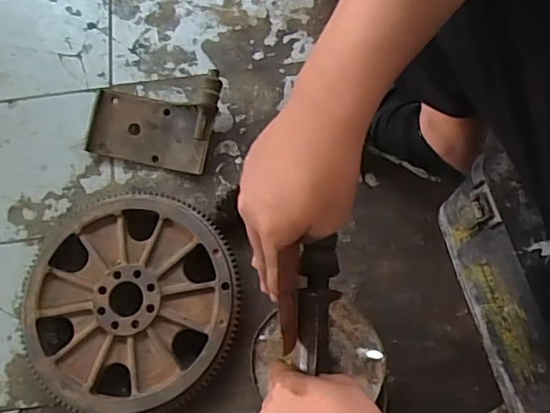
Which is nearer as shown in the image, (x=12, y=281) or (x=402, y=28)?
(x=402, y=28)

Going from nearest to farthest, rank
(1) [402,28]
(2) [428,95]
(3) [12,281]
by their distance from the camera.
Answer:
(1) [402,28], (2) [428,95], (3) [12,281]

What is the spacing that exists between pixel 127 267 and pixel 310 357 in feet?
1.309

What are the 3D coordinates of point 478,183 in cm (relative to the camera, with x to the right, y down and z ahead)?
(22.6, -2.6, 58.2)

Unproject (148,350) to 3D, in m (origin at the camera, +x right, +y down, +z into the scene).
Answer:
(-0.172, 0.196, 0.716)

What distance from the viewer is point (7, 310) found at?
2.504ft

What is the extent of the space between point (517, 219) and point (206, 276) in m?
0.406

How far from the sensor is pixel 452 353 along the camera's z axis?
73.2 cm

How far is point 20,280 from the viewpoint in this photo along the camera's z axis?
0.780 m

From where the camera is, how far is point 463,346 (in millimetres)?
733

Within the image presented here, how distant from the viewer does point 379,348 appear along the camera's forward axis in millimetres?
605

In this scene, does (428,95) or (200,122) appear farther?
(200,122)

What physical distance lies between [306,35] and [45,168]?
0.473m

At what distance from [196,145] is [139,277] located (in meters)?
0.217

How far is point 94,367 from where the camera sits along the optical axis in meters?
0.706

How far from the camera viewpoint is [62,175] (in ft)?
2.703

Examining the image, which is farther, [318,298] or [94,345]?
[94,345]

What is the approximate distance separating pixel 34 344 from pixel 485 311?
606 millimetres

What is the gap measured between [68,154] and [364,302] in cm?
51.3

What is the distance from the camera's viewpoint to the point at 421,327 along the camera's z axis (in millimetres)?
744

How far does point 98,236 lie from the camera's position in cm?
75.8

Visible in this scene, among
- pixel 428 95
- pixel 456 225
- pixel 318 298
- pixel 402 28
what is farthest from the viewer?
pixel 456 225

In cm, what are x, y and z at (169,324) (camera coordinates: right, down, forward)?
(-14.6, 16.3, 72.6)
